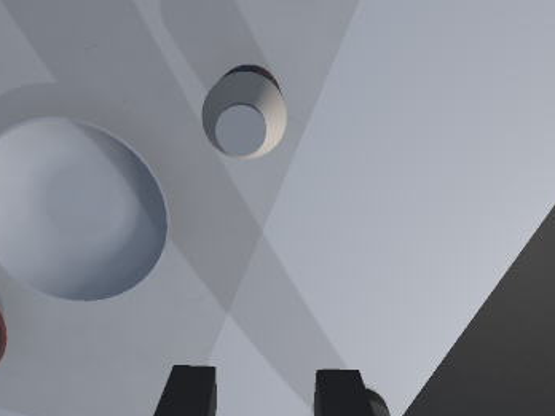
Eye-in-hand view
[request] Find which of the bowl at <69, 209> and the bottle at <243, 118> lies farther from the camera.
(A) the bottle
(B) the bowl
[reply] B
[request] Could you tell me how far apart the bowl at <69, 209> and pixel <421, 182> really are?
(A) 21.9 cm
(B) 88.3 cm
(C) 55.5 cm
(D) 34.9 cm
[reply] D
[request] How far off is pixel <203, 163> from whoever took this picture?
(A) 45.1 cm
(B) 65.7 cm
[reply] A
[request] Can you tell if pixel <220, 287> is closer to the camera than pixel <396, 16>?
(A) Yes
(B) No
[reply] B
